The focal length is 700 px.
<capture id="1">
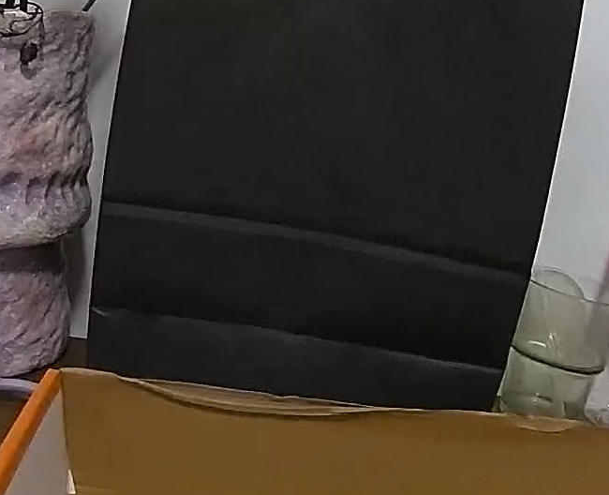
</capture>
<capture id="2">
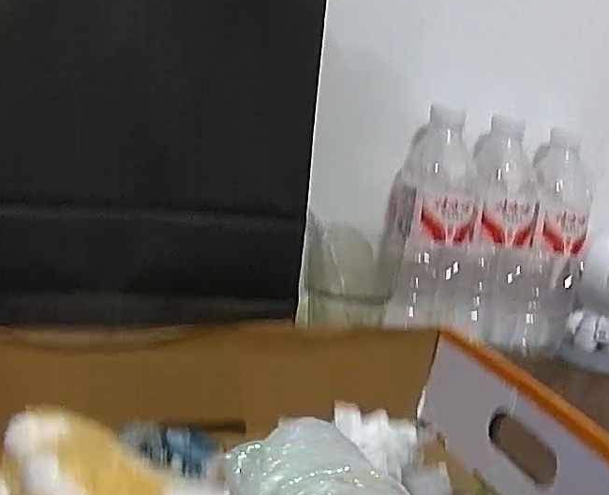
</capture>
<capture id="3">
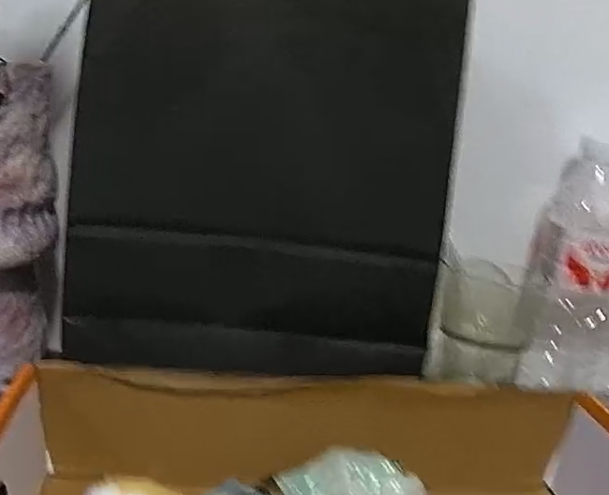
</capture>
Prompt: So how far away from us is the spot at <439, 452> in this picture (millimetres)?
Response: 394 mm

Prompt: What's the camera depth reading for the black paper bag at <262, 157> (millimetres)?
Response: 454 mm

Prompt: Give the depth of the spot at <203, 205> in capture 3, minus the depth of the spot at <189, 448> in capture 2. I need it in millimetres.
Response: 93 mm

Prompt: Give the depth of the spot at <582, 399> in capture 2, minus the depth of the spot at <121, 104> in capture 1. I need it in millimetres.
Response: 184 mm

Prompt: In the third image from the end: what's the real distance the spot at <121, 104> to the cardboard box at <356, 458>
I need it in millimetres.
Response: 230 mm

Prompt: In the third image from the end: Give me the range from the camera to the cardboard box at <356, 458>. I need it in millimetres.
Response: 323 mm

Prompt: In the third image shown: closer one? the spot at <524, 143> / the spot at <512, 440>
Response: the spot at <512, 440>

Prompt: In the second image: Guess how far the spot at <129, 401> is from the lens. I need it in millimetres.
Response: 406 mm

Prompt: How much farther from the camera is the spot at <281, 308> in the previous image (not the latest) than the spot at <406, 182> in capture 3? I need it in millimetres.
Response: 68 mm

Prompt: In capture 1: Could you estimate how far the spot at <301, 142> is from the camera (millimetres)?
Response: 392 mm

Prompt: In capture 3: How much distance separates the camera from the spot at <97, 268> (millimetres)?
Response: 457 mm

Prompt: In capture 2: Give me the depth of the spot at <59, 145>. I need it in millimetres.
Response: 467 mm

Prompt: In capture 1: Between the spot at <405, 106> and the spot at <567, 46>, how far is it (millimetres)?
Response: 100 mm

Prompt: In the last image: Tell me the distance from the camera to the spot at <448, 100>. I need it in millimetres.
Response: 438 mm

